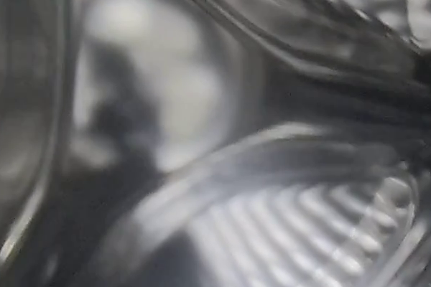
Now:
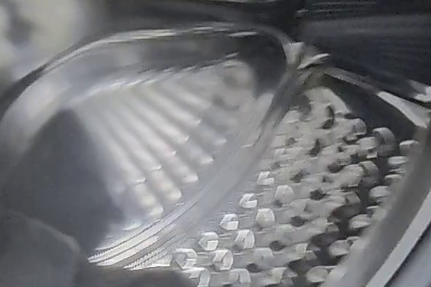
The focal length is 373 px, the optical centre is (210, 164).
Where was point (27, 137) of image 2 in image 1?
[139, 254]
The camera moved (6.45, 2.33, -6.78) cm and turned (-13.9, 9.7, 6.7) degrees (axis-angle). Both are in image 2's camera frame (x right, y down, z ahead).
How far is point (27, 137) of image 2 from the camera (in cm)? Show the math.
Same point in image 1: (139, 254)
Lens distortion: too large to triangulate
Depth by eye: about 25.9 cm
